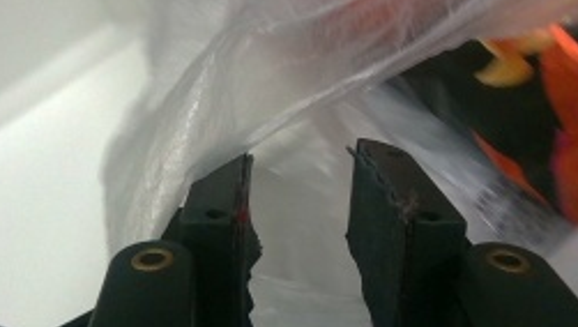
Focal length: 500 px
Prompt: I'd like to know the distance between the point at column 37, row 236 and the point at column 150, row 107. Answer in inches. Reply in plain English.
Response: ~3.1 inches

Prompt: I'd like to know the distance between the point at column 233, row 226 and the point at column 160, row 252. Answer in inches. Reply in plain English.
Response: ~0.5 inches

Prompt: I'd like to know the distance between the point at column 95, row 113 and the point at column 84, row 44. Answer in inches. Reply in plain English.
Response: ~1.9 inches

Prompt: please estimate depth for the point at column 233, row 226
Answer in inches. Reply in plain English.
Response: That's 3.1 inches.

